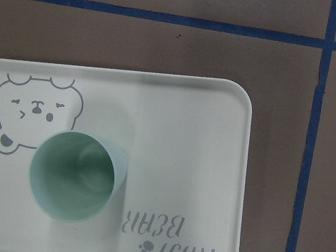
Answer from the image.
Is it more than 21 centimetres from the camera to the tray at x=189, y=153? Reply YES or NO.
YES
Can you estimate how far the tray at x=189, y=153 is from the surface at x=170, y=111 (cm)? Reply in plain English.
Measured point to point, the surface at x=170, y=111 and the tray at x=189, y=153 are 5.0 centimetres apart.
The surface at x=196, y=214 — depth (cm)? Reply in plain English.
The surface at x=196, y=214 lies at roughly 35.2 centimetres from the camera.
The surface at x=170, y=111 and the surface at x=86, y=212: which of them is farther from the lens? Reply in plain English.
Seen from the camera, of the surface at x=170, y=111 and the surface at x=86, y=212 the further one is the surface at x=170, y=111.
